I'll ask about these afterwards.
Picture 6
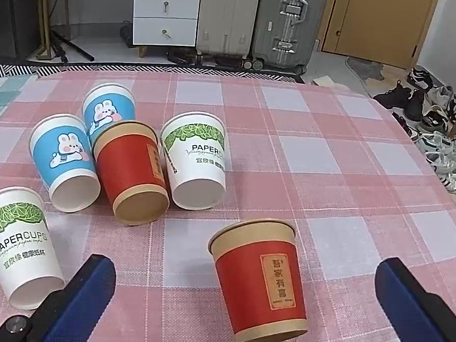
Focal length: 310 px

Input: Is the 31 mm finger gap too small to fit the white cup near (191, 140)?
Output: Yes.
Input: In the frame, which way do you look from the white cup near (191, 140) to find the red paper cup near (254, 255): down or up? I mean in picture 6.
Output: down
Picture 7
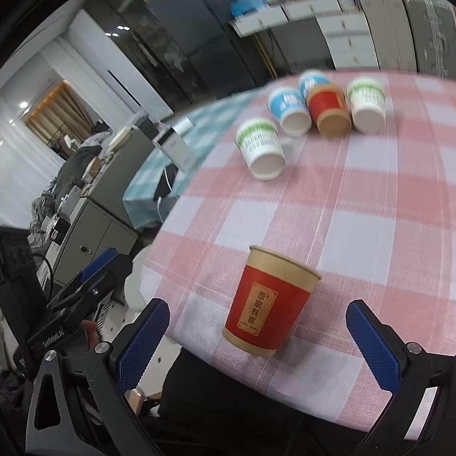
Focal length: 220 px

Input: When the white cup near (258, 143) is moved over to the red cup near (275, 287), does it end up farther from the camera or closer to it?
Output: closer
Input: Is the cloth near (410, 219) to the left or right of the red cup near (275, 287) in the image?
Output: right
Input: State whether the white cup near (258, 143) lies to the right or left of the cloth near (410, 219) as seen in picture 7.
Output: left
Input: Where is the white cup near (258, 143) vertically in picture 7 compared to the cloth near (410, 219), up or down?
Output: up
